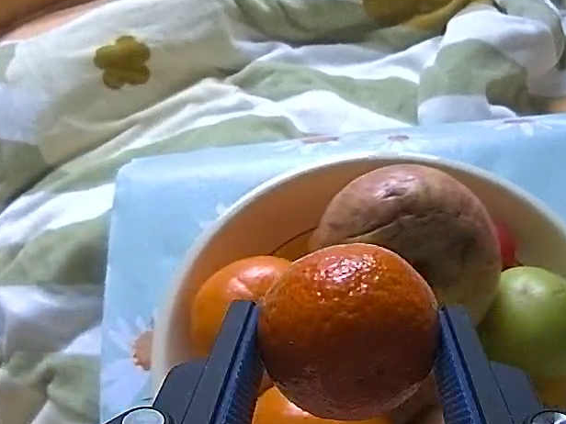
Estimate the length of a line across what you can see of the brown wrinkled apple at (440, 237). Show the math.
Real span ≈ 6.6 cm
Endpoints: (338, 192), (502, 265)
Span in pixels = √((502 - 338)² + (265 - 192)²) = 180 px
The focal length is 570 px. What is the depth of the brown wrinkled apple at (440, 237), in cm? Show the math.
Depth = focal length · real span / span in pixels = 570 · 6.6 / 180 = 20.9 cm
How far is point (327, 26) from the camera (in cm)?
67.5
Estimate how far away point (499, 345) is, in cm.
20.9
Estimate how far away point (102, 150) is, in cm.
57.2
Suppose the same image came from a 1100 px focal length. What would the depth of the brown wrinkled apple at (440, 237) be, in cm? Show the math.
Depth = focal length · real span / span in pixels = 1100 · 6.6 / 180 = 40.3 cm
